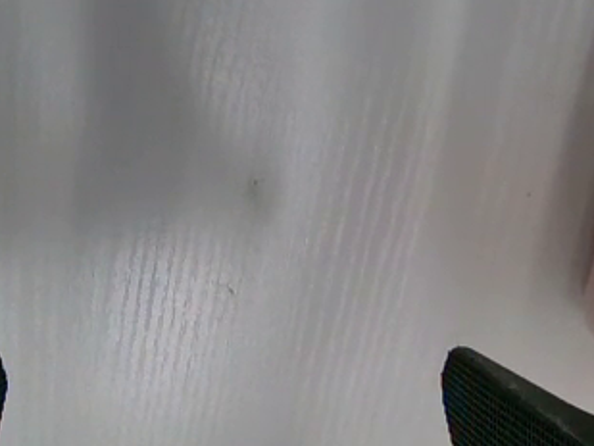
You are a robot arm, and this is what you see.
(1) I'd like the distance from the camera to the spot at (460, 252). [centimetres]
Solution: 22.5 cm or so.
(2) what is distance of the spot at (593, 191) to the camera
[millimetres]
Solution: 235 mm or so.
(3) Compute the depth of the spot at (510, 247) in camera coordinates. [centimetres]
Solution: Around 23.1 cm.
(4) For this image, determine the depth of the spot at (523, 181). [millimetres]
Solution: Approximately 225 mm.
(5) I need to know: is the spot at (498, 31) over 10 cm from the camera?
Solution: yes
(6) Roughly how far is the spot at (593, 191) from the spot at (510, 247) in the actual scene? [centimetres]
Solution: About 3.1 cm.
